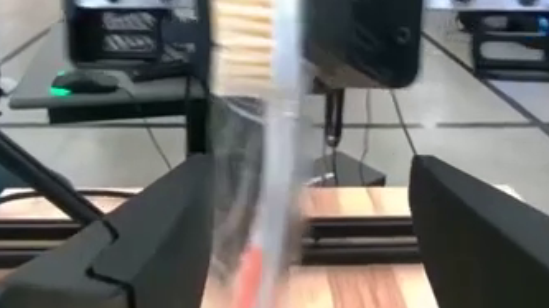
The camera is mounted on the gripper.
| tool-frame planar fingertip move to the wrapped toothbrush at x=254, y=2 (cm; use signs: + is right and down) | (-1.2, -3.5) |
